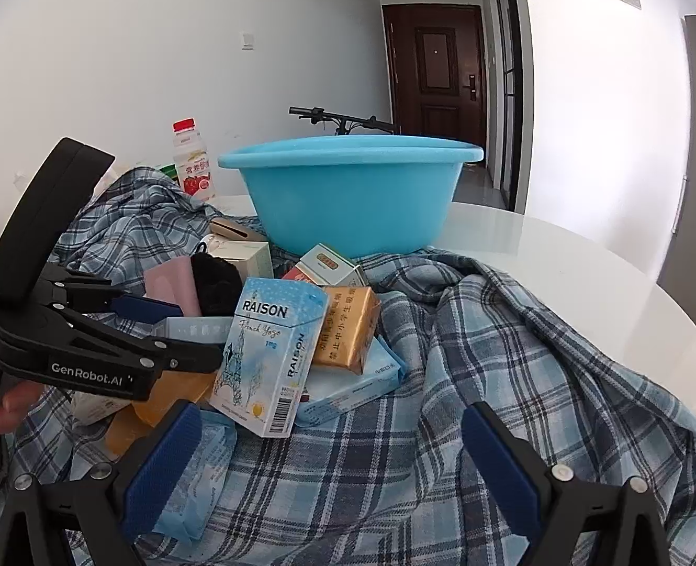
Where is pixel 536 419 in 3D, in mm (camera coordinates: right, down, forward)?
(118, 80, 160)

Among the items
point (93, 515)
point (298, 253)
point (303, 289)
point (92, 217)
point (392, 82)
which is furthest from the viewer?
point (392, 82)

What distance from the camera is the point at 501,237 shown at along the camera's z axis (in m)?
0.40

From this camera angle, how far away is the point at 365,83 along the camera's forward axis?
268.2cm

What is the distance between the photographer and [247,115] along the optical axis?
4.198 ft

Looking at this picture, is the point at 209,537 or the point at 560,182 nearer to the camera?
the point at 209,537

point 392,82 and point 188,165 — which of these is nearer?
point 188,165

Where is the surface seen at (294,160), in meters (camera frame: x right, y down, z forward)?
(-0.039, -0.095, 0.233)

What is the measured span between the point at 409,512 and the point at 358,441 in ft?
0.21

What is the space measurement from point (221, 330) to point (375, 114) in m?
3.45

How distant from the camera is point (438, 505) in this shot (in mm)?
136

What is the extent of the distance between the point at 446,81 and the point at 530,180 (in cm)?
278.5

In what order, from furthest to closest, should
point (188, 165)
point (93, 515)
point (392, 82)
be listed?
point (392, 82), point (188, 165), point (93, 515)

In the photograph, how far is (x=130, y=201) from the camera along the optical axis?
434 mm

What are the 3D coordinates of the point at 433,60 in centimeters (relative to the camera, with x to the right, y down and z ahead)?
(106.3, -271.9, 314.1)

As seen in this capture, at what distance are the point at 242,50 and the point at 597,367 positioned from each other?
1.60 m

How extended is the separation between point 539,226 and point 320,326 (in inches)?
16.72

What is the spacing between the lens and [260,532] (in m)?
0.13

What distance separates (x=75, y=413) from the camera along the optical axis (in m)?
0.16

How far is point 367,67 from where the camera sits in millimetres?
2680

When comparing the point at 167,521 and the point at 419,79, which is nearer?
the point at 167,521

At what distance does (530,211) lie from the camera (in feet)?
4.55

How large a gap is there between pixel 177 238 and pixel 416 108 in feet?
13.03
